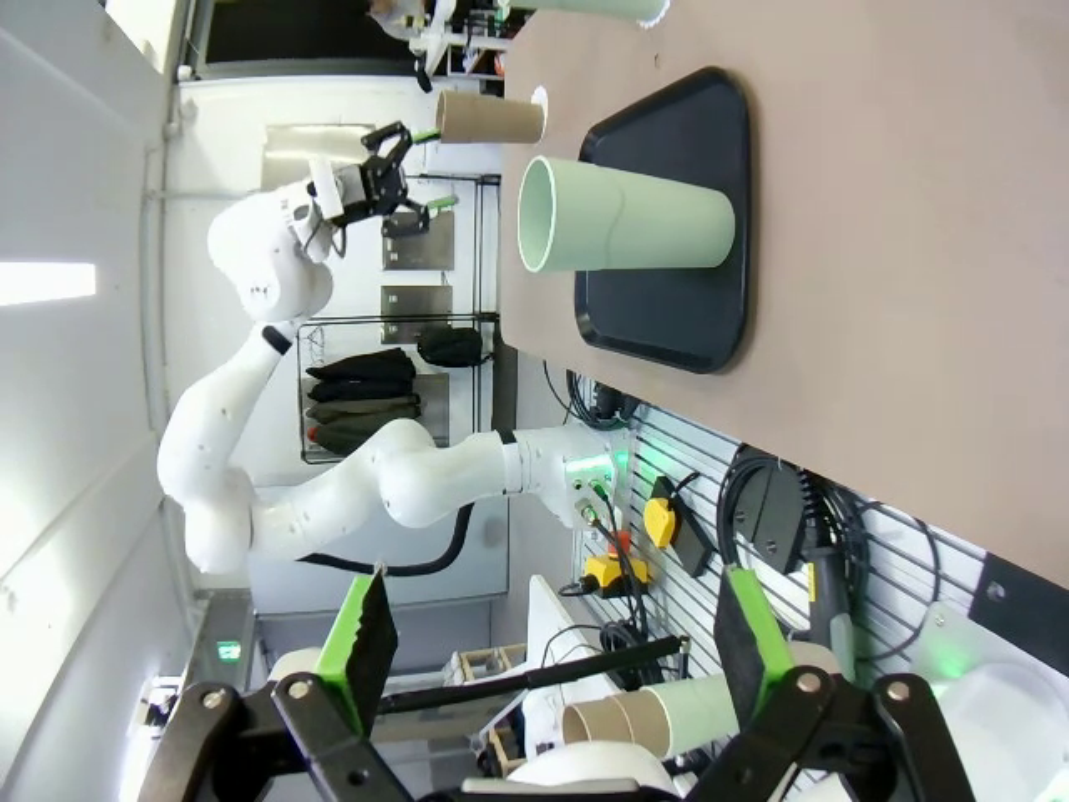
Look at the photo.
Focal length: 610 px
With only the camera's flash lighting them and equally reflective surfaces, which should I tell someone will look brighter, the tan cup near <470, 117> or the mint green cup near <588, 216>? the mint green cup
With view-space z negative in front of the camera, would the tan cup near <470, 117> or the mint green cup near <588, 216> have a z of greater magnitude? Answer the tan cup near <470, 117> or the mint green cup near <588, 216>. the tan cup
